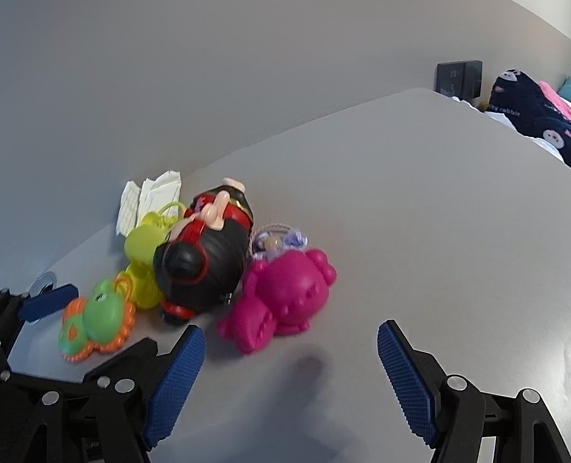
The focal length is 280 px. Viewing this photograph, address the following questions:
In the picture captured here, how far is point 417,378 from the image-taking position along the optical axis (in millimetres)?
71

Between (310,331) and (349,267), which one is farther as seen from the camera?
(349,267)

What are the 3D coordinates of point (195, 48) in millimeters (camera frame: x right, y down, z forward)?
(-80, -167, 207)

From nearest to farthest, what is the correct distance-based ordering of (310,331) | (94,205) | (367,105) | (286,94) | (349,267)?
(310,331), (349,267), (94,205), (286,94), (367,105)

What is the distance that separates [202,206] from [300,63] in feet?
0.680

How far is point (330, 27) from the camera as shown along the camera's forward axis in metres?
0.253

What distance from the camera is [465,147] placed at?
25.0 cm

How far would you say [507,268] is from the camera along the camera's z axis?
0.497 feet

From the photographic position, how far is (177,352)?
8.7cm

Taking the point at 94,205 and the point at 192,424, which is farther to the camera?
the point at 94,205

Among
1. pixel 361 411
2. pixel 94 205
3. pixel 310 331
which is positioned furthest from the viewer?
pixel 94 205

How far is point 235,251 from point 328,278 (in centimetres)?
5.1

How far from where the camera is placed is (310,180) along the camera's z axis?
24.3 centimetres

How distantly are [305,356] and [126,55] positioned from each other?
0.873 ft

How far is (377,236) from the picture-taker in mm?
190

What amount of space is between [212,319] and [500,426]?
0.527 feet

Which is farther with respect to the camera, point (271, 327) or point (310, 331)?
point (310, 331)

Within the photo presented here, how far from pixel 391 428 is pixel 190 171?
0.928 ft

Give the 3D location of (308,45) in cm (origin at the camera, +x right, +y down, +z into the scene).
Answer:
(2.3, -20.3, 25.8)

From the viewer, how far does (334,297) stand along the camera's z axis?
0.164 m

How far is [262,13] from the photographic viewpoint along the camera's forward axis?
21.2cm

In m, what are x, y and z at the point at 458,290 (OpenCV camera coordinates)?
(0.108, 0.035, 0.150)

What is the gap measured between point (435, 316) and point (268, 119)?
253 mm
